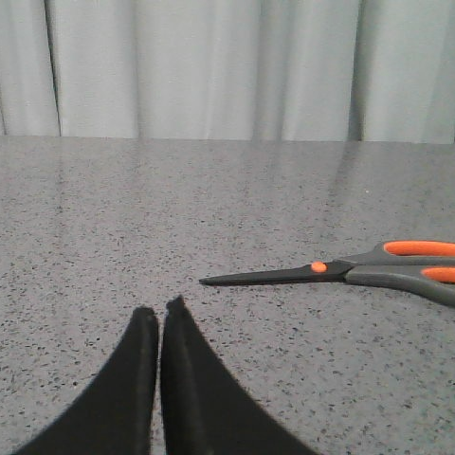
To be level with the scissors at <423, 267>, the gripper must still advance eighteen centimetres.
